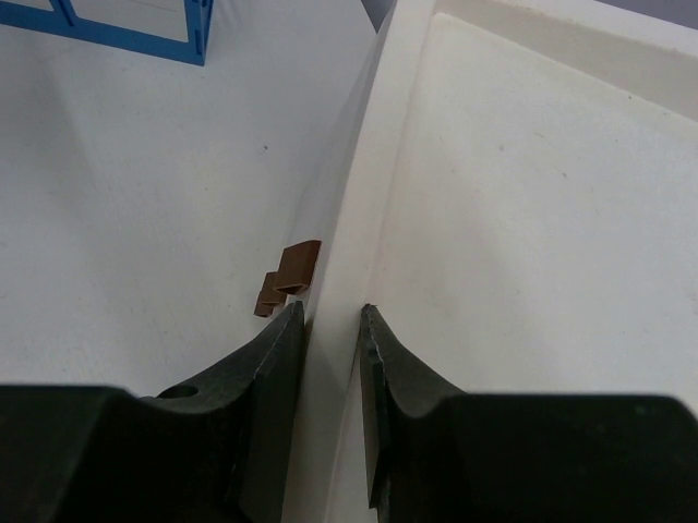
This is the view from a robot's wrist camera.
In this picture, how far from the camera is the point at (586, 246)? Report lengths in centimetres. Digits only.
17.9

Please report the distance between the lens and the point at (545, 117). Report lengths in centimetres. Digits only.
18.8

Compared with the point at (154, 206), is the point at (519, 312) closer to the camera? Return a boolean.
True

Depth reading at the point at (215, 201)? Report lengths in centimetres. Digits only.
37.8

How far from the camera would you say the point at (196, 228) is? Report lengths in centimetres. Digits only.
36.9

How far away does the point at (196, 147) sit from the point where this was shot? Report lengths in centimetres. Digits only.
38.2

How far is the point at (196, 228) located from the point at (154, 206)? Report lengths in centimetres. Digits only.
4.0

